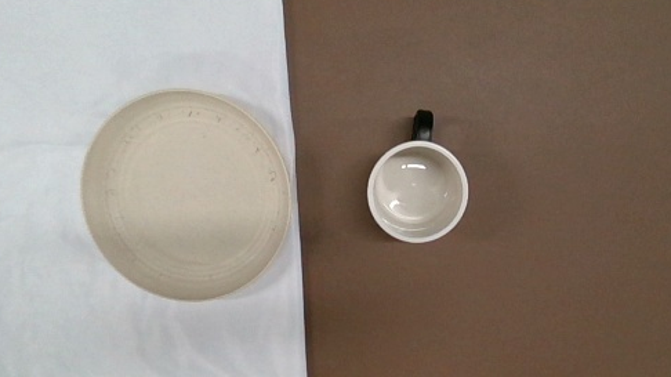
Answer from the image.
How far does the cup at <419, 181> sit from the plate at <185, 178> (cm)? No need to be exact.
roughly 26 centimeters
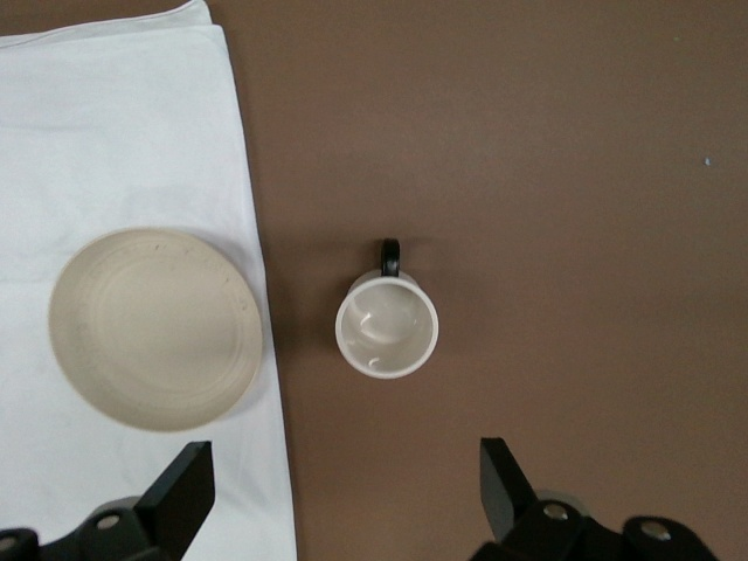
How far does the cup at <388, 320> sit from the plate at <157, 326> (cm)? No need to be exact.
roughly 26 centimeters
